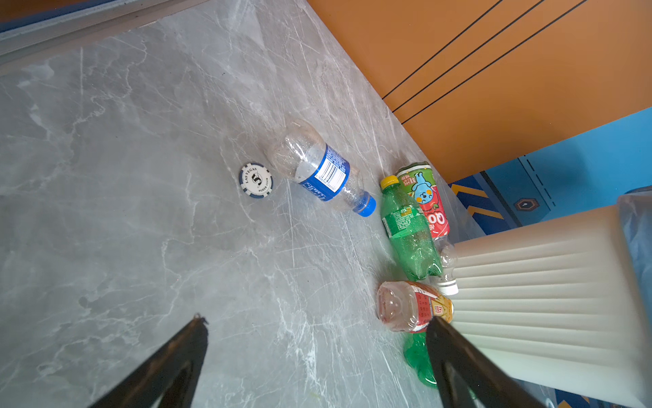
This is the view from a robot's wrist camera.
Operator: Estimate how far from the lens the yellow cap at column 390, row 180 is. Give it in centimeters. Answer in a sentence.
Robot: The camera is separated from the yellow cap at column 390, row 180 by 38.4 centimeters.
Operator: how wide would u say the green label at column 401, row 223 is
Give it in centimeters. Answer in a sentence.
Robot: A gripper closing on the green label at column 401, row 223 needs an opening of about 3.8 centimeters.
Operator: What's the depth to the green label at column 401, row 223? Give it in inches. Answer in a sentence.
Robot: In this image, the depth of the green label at column 401, row 223 is roughly 13.5 inches.
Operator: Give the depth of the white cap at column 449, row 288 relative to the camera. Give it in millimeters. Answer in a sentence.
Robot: The white cap at column 449, row 288 has a depth from the camera of 371 millimeters.
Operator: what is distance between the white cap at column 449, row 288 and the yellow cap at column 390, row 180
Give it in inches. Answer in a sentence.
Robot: In the real scene, the white cap at column 449, row 288 and the yellow cap at column 390, row 180 are separated by 7.4 inches, point to point.
